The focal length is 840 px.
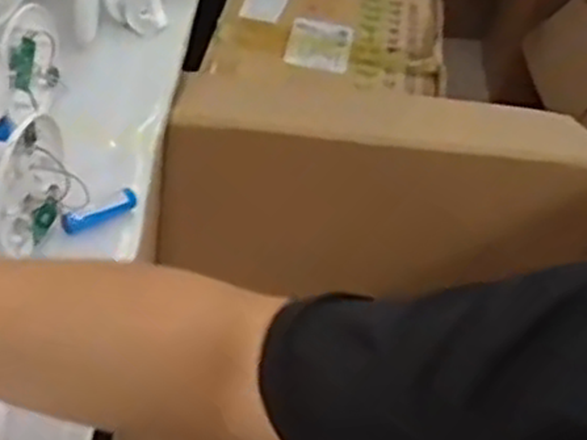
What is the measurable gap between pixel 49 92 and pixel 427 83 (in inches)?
21.42

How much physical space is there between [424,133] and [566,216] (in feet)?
0.54

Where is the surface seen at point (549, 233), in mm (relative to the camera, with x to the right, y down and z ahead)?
(255, 13, 961)

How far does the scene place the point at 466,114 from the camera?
97.6 cm

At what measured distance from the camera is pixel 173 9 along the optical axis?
97.2 centimetres

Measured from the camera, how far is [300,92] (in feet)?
3.40

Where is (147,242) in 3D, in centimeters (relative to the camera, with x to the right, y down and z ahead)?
(-16.6, 2.5, 93.2)

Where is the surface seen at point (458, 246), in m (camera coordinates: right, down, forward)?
(0.174, 0.029, 1.005)

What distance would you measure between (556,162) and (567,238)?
10.4 cm

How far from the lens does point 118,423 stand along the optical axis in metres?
0.42

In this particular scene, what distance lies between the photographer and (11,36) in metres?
0.69

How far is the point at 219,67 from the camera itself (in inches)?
43.04

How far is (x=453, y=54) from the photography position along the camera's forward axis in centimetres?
262.7

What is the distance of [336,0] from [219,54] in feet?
0.77

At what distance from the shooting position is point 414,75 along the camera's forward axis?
1.15 m

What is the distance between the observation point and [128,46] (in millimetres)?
920
